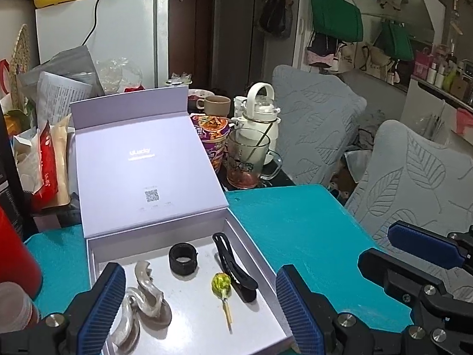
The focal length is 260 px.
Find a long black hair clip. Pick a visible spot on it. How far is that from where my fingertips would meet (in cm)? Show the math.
Where the fingertips would meet: pixel (197, 266), depth: about 13.1 cm
Long black hair clip: pixel (236, 270), depth: about 35.7 cm
Forward = object depth - fingertip depth = 35.7 - 13.1 = 22.6 cm
Right of the fingertips: about 5.5 cm
Down from the fingertips: about 6.7 cm
Distance = sqrt(forward^2 + right^2 + down^2) = sqrt(22.6^2 + 5.5^2 + 6.7^2) = 24.2 cm
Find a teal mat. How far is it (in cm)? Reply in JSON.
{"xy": [311, 233], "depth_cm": 43.8}
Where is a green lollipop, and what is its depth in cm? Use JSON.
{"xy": [222, 287], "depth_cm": 33.5}
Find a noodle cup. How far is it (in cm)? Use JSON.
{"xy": [212, 134], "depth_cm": 52.9}
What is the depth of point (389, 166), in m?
0.48
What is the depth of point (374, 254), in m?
0.12
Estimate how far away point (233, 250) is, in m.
0.41
